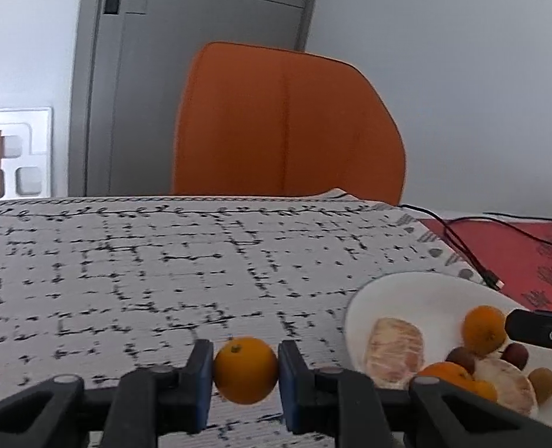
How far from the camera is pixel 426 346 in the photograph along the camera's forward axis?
11.95 inches

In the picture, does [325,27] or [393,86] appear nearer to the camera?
[393,86]

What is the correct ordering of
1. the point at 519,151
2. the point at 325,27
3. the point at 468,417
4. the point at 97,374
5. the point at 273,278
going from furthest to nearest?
the point at 325,27, the point at 519,151, the point at 273,278, the point at 97,374, the point at 468,417

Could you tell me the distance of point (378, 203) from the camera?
565 millimetres

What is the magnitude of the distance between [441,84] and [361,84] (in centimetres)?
39.5

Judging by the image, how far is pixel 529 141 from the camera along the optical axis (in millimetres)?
855

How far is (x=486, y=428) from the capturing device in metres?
0.075

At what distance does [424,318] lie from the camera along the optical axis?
1.049 ft

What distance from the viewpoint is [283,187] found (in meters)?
0.795

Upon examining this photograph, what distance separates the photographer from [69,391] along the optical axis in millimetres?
81

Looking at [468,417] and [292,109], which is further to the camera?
[292,109]

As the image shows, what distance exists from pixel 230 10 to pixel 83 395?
64.86 inches

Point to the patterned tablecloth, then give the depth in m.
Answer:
(17, 278), 0.280 m

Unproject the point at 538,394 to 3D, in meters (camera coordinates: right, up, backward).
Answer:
(0.192, -0.120, -0.258)

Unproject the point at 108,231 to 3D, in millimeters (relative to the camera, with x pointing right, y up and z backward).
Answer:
(-148, -6, -368)

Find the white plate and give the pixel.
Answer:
(381, 301)

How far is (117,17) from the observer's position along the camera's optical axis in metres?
1.335

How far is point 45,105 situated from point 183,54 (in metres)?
0.539

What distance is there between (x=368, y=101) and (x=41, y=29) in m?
1.144
